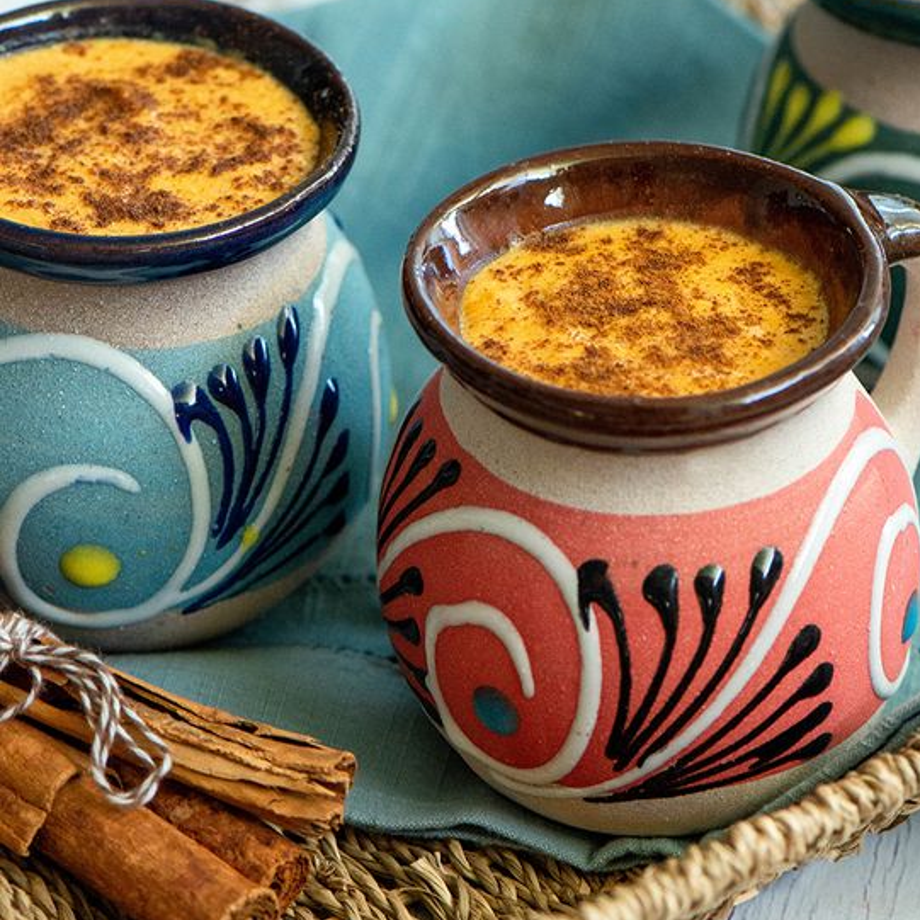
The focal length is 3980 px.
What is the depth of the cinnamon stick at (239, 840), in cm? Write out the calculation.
Edges: (163, 785), (301, 891)
True span ≈ 3.0 cm
Span in the image = √((301 − 163)² + (891 − 785)²) = 174 px
Depth = focal length × true span ÷ span in the image = 3980 × 3.0 ÷ 174 = 68.6 cm
